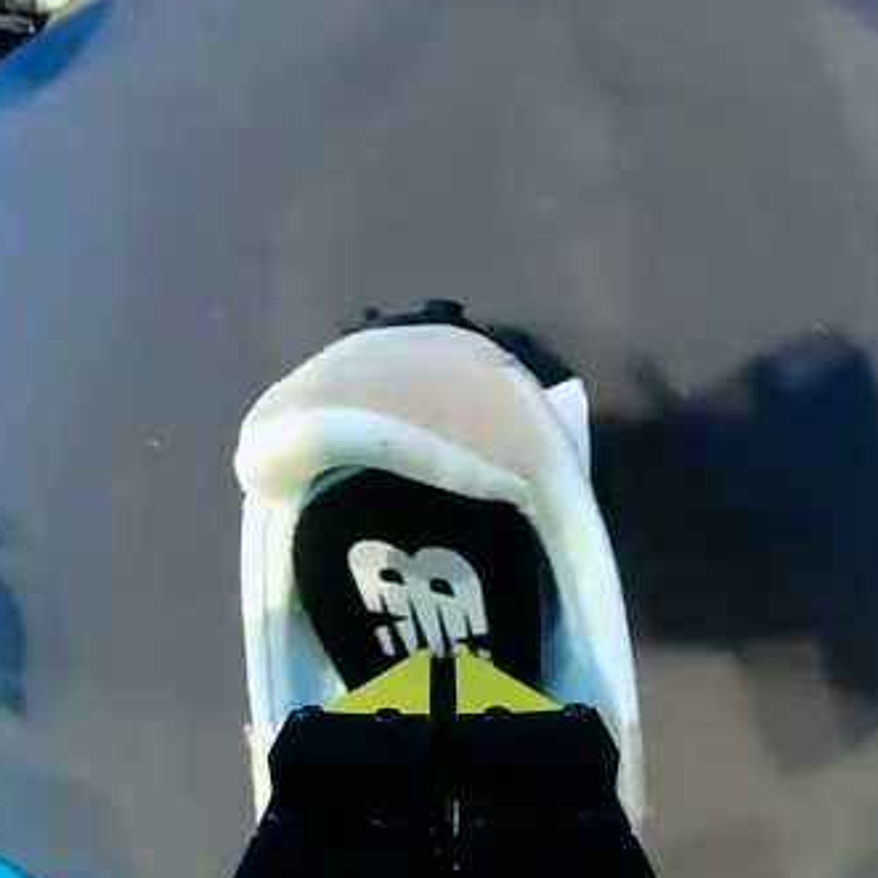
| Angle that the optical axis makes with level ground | 81° |
